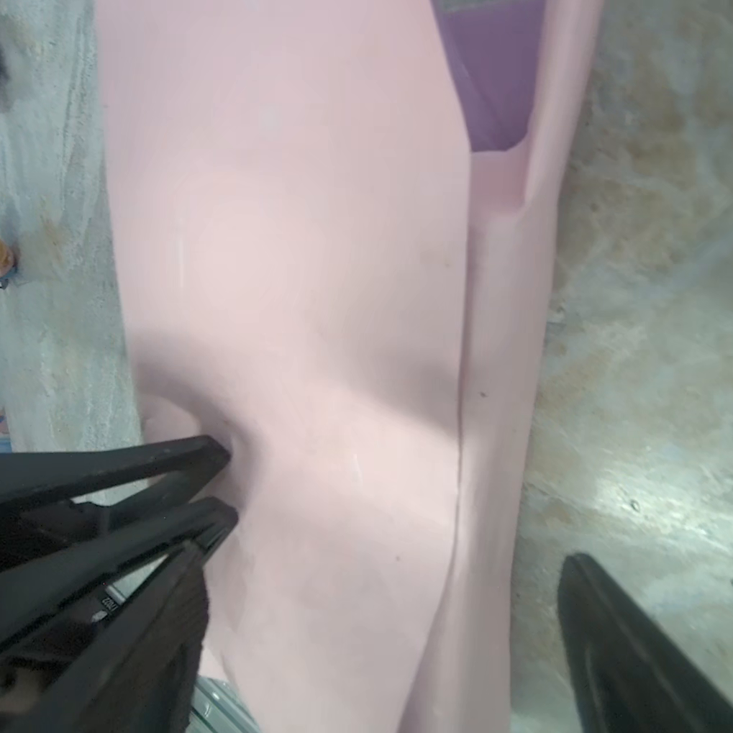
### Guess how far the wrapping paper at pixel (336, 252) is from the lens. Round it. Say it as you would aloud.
twelve centimetres

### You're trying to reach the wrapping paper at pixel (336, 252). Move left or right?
left

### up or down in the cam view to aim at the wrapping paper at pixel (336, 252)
up

